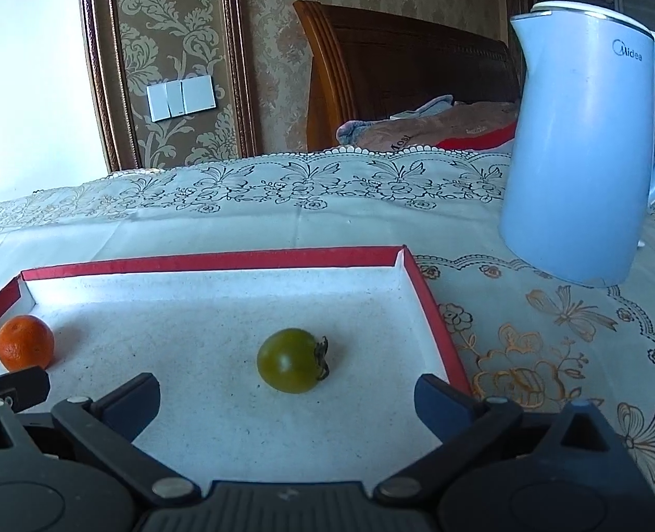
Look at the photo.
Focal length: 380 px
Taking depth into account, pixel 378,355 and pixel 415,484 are 16.6 cm apart.
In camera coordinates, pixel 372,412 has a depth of 18.8 cm.
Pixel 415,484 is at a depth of 5.7 cm.
